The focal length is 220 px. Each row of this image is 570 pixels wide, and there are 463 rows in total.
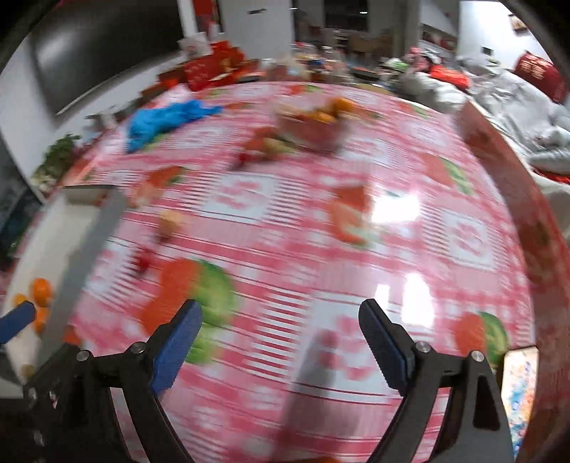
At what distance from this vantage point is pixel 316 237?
0.605ft

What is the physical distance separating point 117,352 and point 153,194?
19.0cm

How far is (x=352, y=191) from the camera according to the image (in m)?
0.214

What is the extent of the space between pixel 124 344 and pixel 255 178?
0.214 meters

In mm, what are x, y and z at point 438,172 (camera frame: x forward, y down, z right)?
(232, -98, 220)

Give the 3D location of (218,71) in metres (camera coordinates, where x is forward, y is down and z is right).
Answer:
(1.790, -1.887, -0.661)

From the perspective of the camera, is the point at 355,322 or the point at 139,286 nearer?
the point at 355,322

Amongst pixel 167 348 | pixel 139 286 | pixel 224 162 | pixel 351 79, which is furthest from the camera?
pixel 351 79

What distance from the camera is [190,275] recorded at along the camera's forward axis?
0.171 meters

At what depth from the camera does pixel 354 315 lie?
0.144 meters

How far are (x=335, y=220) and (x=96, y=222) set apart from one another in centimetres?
24.9

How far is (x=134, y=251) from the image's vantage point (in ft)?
0.626

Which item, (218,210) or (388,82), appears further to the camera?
(388,82)

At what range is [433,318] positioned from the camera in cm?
13.3

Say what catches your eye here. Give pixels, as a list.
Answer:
- phone (522,395)
- tray (46,228)

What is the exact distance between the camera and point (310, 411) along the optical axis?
108mm

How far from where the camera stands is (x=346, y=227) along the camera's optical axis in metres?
0.188

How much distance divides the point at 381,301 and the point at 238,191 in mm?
173
